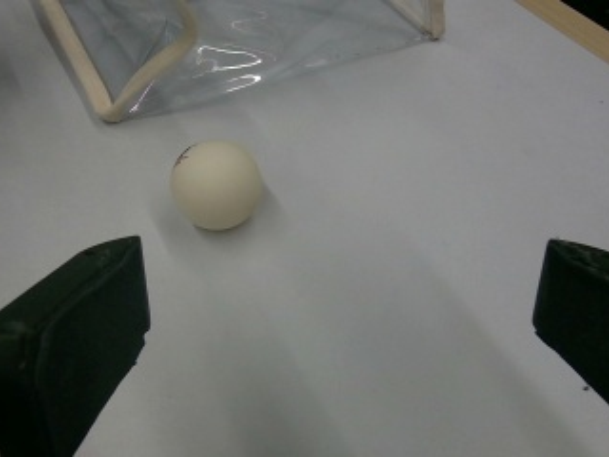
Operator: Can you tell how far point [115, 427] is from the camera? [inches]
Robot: Somewhere near 5.6 in.
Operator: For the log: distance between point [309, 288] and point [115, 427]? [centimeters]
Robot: 8.9 cm
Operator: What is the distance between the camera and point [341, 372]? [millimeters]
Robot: It's 163 mm away.
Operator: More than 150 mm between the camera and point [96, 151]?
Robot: yes
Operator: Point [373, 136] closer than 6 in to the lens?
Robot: no
